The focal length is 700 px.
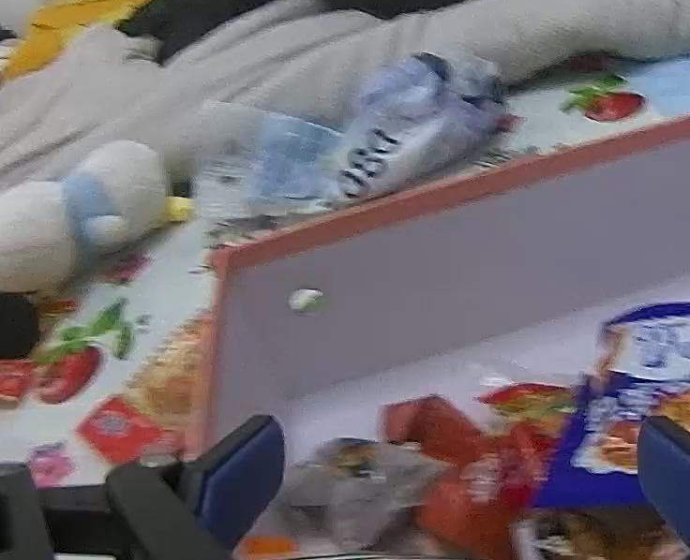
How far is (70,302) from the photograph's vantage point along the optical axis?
64.7 centimetres

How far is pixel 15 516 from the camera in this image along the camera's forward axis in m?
0.078

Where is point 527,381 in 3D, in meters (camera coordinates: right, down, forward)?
(0.107, 0.061, 0.400)

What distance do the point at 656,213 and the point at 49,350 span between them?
51.2 centimetres

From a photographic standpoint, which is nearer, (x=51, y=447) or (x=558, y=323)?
(x=558, y=323)

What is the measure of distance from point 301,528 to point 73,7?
1.934 metres

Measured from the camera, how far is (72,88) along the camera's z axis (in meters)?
1.066

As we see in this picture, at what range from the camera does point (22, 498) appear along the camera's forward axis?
8.2cm

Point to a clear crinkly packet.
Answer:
(357, 478)

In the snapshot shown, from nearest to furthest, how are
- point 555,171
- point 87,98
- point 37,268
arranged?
point 555,171 < point 37,268 < point 87,98

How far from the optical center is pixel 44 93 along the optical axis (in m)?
1.102

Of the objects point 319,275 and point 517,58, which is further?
point 517,58

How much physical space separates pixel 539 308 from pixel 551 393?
0.077 metres

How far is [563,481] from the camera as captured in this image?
0.939 ft

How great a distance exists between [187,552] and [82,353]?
543 millimetres

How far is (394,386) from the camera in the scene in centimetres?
43.1

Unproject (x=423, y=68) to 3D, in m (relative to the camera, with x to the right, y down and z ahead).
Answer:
(0.068, -0.193, 0.610)

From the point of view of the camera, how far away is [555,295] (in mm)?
424

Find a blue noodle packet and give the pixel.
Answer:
[675, 379]
